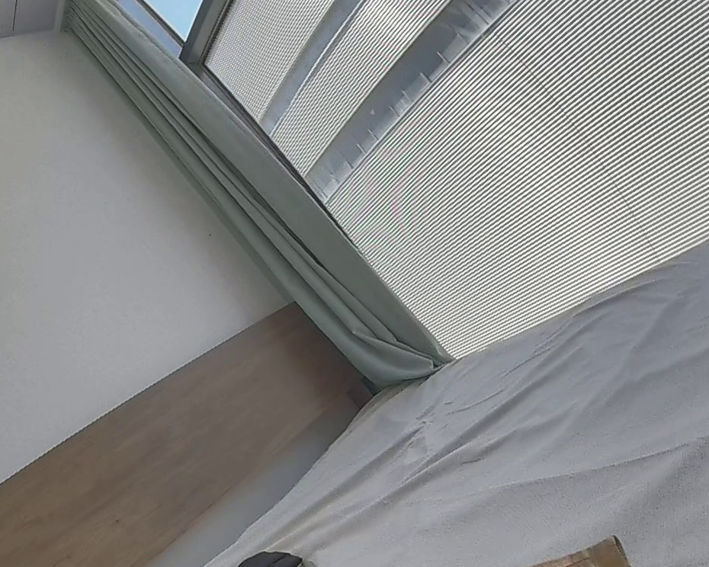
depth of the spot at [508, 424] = 60.8 cm
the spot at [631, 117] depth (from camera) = 89.1 cm
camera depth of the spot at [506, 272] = 117.4 cm
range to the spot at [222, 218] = 152.9 cm
